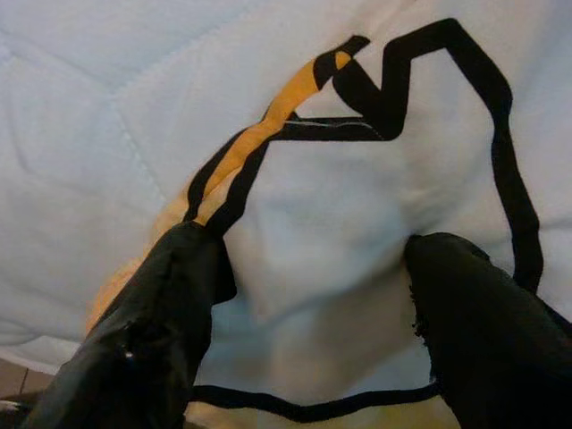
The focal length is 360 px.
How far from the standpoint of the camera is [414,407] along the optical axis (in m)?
0.103

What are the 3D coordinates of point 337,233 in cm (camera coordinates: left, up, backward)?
(-1.3, -0.5, -8.9)

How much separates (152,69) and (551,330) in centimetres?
10.9

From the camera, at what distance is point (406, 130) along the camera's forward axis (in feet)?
0.284

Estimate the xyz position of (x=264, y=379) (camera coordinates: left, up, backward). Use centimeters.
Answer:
(0.6, -4.9, -10.5)

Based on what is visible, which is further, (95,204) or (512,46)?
(95,204)

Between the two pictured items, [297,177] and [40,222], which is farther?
[40,222]

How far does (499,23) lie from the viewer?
0.266 ft

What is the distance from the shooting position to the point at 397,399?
0.104 metres

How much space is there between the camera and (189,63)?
9.9cm

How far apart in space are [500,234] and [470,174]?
0.020 meters

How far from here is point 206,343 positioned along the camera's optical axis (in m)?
0.074

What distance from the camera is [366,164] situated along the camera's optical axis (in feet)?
0.283

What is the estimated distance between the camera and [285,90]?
0.304ft

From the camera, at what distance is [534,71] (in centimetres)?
8.5

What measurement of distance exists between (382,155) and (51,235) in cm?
10.6

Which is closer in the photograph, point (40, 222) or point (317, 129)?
point (317, 129)

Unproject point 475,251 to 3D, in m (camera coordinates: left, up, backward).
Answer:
(-0.043, -0.009, -0.082)

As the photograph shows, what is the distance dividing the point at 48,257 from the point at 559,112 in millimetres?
156

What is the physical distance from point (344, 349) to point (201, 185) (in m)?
0.060
